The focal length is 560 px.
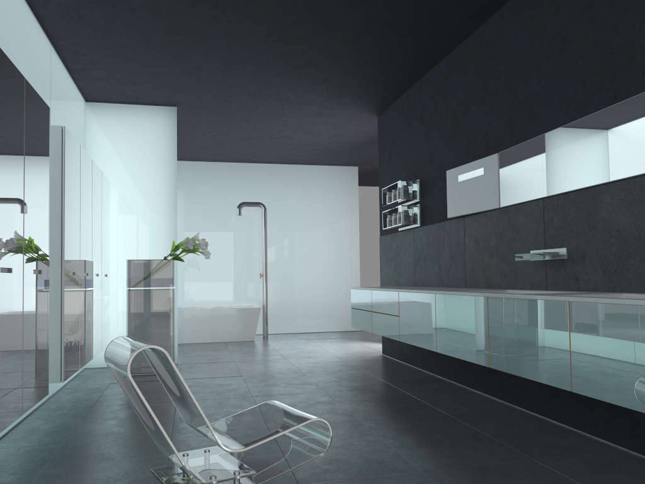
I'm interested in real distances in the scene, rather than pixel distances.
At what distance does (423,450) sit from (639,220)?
2132 millimetres

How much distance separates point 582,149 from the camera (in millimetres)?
4212

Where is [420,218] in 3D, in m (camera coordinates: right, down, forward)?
(1.28, -0.47, 7.28)

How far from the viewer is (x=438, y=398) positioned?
5.57 metres

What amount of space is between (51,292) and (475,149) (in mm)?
4324

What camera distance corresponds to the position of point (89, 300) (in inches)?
236

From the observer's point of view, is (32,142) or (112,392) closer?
(32,142)

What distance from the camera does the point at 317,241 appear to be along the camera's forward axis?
41.3 feet

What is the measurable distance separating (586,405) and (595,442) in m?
0.29

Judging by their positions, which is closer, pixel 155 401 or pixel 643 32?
pixel 643 32

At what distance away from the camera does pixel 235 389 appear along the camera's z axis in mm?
6174

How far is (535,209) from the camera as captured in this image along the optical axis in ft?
15.8

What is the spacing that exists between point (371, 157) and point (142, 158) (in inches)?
212

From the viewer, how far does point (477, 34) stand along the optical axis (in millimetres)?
5823

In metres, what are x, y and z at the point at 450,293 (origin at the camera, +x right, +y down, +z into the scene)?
(1.10, 0.34, 4.82)

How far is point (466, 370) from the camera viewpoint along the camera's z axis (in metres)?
6.10

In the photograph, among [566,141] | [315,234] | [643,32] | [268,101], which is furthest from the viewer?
[315,234]

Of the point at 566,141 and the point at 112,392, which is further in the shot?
the point at 112,392

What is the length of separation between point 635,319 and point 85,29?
5583 mm

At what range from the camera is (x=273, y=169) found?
1242 cm

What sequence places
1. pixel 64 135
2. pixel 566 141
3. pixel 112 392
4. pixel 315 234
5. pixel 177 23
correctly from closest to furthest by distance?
pixel 566 141, pixel 64 135, pixel 177 23, pixel 112 392, pixel 315 234

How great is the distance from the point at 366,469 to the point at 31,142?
3138 mm

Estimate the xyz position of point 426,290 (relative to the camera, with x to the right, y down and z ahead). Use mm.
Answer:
(1002, 348, 5401)
